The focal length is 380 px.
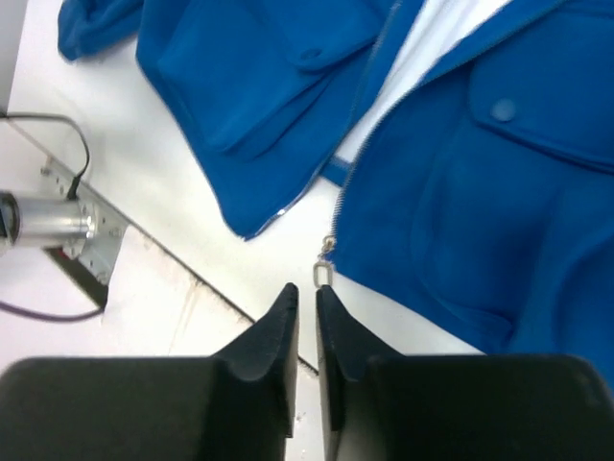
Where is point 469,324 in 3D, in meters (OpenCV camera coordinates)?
(0.103, 0.059, 0.244)

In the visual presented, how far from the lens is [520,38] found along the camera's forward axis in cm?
20.1

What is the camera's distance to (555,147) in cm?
20.4

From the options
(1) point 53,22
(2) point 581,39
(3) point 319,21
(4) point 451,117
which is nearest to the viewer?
(2) point 581,39

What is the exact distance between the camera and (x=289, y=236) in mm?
324

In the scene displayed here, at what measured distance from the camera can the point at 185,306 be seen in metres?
0.391

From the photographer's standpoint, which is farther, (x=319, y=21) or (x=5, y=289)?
(x=5, y=289)

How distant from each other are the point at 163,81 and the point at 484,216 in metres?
0.321

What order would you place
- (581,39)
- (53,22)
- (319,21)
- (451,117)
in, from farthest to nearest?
1. (53,22)
2. (319,21)
3. (451,117)
4. (581,39)

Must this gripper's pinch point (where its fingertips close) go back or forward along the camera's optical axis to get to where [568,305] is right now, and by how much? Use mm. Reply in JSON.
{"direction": "forward", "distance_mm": 35}

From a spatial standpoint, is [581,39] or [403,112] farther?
[403,112]

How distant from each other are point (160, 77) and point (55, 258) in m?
0.322

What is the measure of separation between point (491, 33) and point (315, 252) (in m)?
0.191

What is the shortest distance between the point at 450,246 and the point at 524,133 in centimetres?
7.8

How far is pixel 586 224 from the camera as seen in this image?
18.6 cm

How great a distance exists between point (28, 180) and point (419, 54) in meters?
0.578

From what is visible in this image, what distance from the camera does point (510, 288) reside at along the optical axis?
0.228 meters

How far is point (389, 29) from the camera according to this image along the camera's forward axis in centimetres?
25.5

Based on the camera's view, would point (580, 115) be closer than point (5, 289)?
Yes

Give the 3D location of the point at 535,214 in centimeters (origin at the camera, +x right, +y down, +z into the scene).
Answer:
(13.1, -1.1, 21.9)

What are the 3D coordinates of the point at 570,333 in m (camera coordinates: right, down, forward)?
(0.128, 0.050, 0.184)

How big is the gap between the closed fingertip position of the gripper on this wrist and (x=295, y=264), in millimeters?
173

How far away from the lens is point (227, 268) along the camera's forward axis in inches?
14.25

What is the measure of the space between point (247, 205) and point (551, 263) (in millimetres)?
237

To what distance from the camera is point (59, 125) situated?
1.679 ft

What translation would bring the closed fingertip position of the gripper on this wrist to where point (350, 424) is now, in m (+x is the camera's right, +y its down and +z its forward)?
(0.008, 0.005, -0.094)

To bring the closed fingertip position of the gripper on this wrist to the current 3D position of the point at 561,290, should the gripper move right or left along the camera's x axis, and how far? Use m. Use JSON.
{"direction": "right", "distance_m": 0.124}
